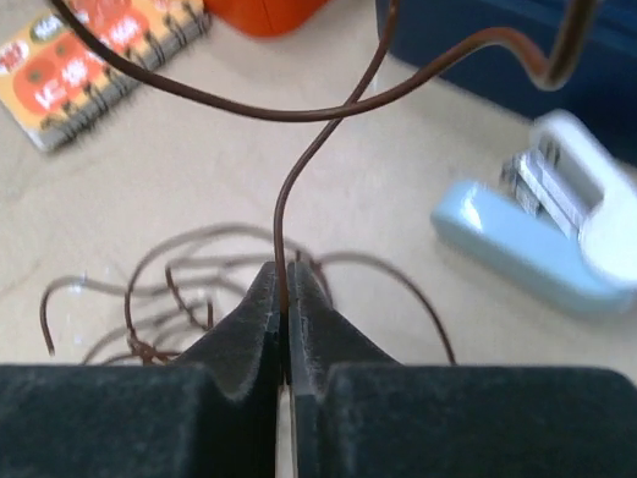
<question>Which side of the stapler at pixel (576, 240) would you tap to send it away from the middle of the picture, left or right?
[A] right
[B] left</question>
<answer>B</answer>
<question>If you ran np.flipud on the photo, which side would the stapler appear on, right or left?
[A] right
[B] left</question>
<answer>A</answer>
